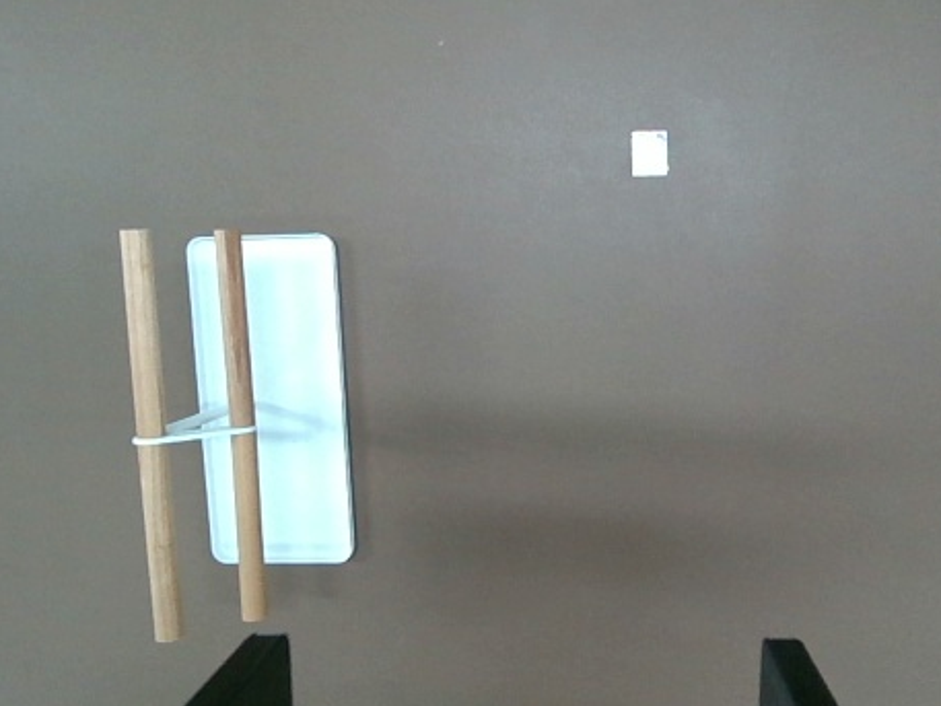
### how far from the small white square at pixel <653, 155> are the gripper tips right now
Around 43.0 centimeters, I'd say.

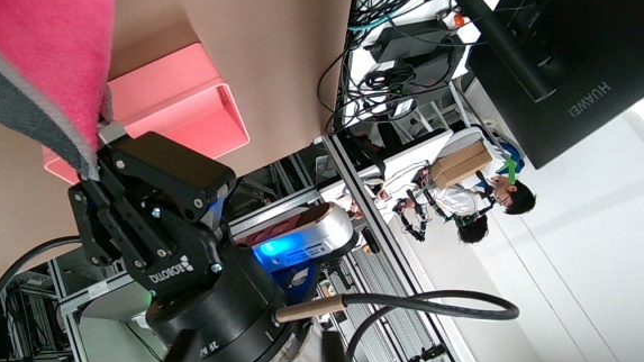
### how far from the cloth at pixel <26, 5> are the gripper tips right now
Around 19.4 centimeters, I'd say.

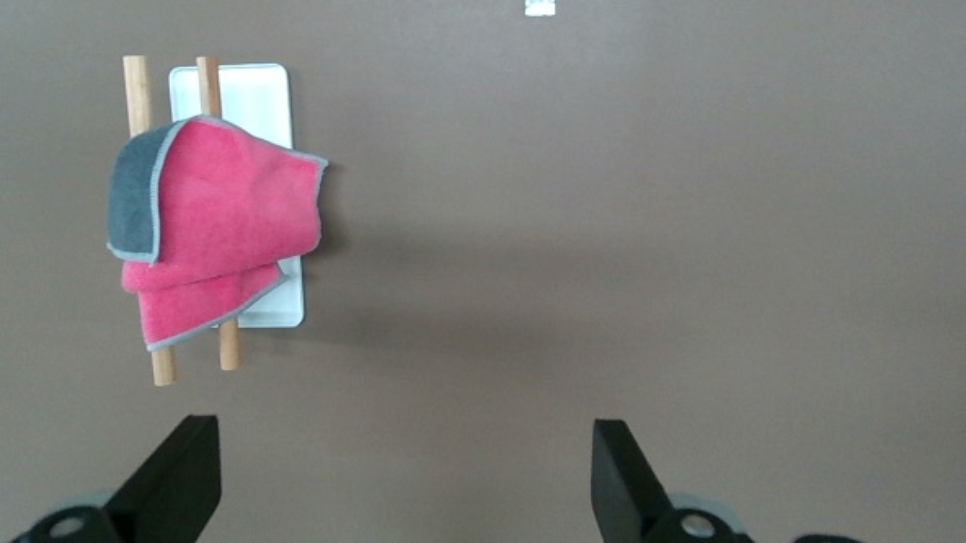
### how far from the cloth at pixel <225, 227> are the gripper tips right now
Around 32.9 centimeters, I'd say.

